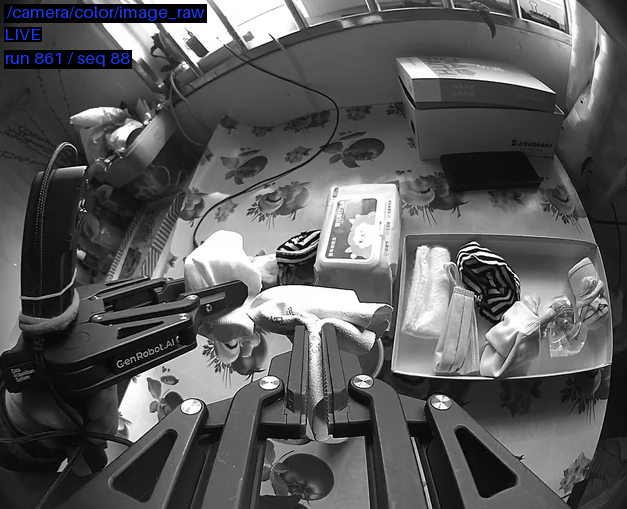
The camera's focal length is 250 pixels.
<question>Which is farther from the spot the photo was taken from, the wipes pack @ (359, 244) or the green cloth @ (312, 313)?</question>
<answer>the wipes pack</answer>
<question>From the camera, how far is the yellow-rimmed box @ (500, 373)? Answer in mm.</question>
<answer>approximately 162 mm</answer>
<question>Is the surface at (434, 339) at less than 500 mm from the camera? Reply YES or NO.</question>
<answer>YES</answer>
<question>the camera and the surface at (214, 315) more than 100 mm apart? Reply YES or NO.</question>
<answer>YES</answer>
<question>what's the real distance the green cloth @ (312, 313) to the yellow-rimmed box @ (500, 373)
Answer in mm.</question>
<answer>approximately 189 mm</answer>
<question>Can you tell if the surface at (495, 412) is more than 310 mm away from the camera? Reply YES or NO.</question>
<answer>NO</answer>
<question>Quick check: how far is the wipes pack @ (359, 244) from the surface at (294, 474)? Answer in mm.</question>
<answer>approximately 282 mm</answer>
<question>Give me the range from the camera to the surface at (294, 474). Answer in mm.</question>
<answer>approximately 213 mm</answer>
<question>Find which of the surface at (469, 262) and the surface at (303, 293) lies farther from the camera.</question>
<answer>the surface at (469, 262)</answer>
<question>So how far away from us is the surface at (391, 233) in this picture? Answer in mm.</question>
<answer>approximately 255 mm</answer>
